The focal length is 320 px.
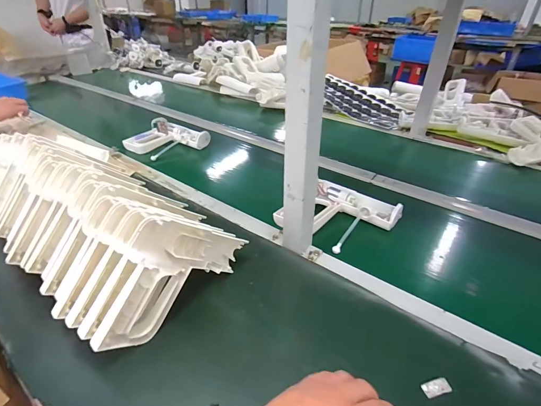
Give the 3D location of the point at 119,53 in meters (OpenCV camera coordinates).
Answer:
(-0.982, -0.968, 2.018)

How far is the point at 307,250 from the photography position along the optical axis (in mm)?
591

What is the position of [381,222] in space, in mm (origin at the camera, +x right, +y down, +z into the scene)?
(225, 40, 650)

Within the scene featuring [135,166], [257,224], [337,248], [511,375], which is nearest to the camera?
[511,375]

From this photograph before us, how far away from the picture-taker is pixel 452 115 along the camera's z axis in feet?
3.696

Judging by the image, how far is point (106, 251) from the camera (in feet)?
1.366

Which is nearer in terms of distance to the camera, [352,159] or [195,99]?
[352,159]

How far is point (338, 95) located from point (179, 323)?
3.710ft

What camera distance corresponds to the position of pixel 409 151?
1.092 metres

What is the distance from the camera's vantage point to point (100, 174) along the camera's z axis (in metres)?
0.492

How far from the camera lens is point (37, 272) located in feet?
1.570

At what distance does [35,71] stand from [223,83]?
47.57 inches

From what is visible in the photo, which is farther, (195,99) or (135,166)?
(195,99)

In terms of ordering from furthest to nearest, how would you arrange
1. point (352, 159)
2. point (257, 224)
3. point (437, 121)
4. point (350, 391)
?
point (352, 159), point (437, 121), point (257, 224), point (350, 391)

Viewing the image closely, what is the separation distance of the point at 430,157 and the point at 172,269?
0.945 meters

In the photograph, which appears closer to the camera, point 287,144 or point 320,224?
point 287,144

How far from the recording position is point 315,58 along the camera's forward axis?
0.402 m

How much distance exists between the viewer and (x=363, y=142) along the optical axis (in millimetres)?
1179

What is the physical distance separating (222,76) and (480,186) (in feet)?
3.663

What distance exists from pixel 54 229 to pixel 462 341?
0.631 metres

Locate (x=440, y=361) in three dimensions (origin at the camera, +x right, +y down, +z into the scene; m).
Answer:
(0.223, 0.209, 0.422)

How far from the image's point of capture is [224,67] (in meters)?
1.466

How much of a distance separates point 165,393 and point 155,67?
2005 millimetres
